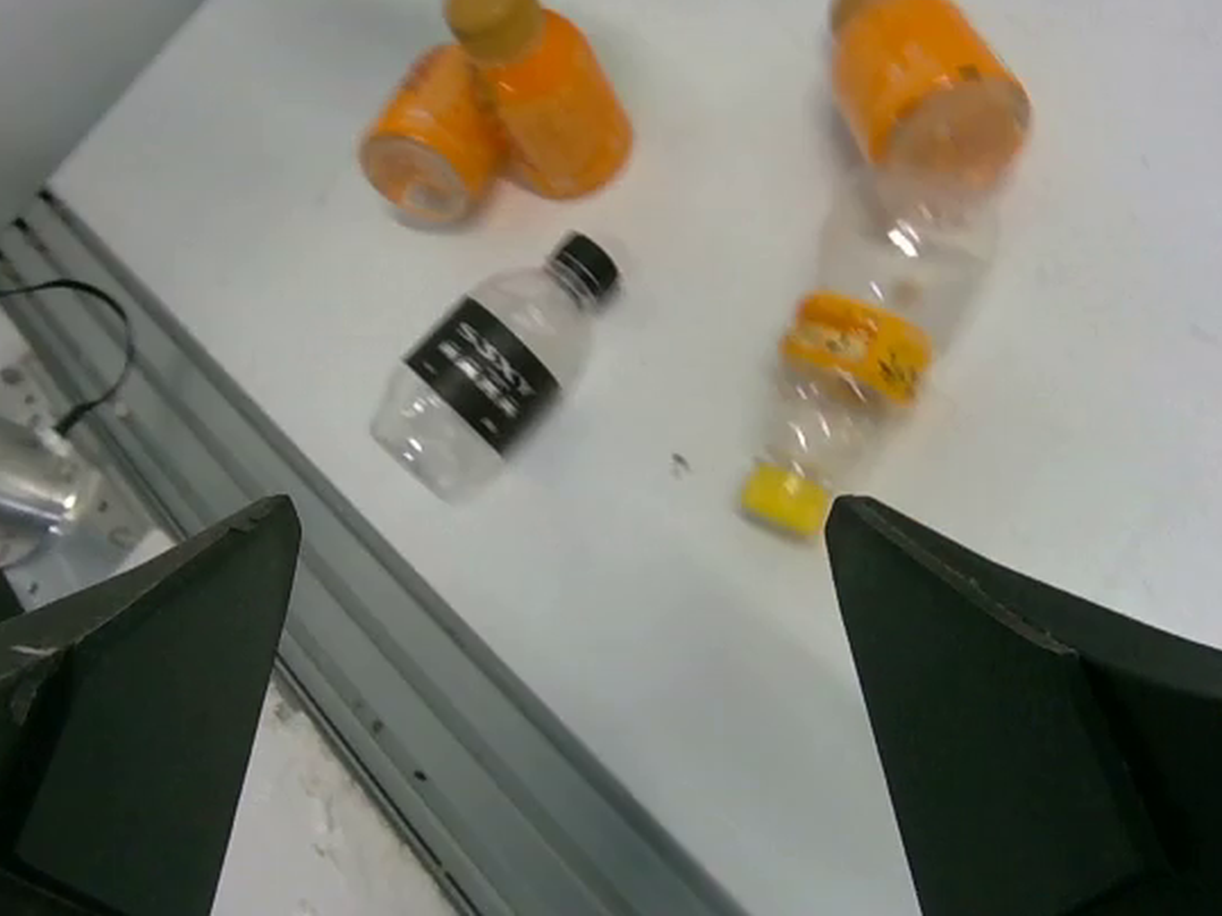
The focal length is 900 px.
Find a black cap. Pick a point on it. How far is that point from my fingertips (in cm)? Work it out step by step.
Where the fingertips would meet: pixel (559, 518), depth ≈ 14.9 cm
Black cap: pixel (576, 257), depth ≈ 41.2 cm
Forward = object depth − fingertip depth = 41.2 − 14.9 = 26.3 cm
Right of the fingertips ≈ 0.5 cm
Down from the fingertips ≈ -7.9 cm
Distance = √(forward² + right² + down²) = √(26.3² + 0.5² + (-7.9)²) = 27.5 cm
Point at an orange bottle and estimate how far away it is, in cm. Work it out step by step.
Pixel: (542, 78)
Edges: (487, 101), (589, 51)
Apparent size = √((589 − 487)² + (101 − 51)²) = 114 px
Physical size ≈ 5.3 cm
Depth = focal length × physical size ÷ apparent size = 900 × 5.3 ÷ 114 = 41.8 cm
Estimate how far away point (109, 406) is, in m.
0.556
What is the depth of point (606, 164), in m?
0.457
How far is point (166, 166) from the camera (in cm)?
63.1
